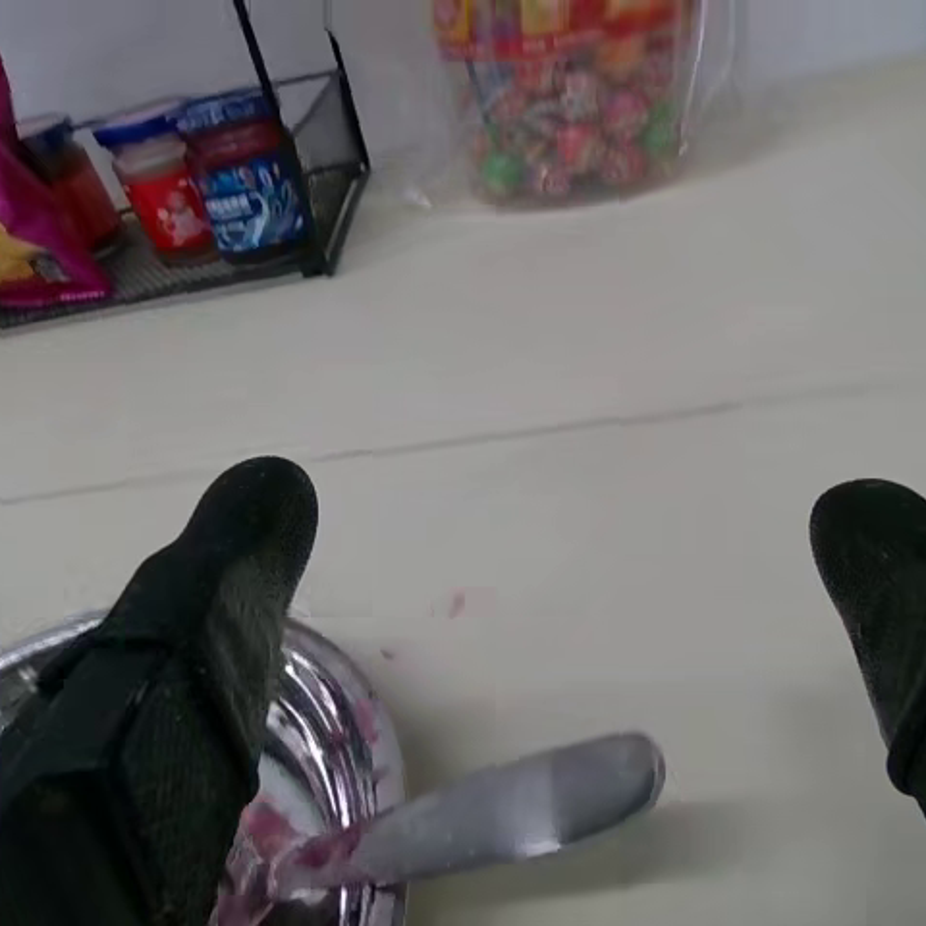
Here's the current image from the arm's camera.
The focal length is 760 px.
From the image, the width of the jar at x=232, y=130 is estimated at 4.9 cm.
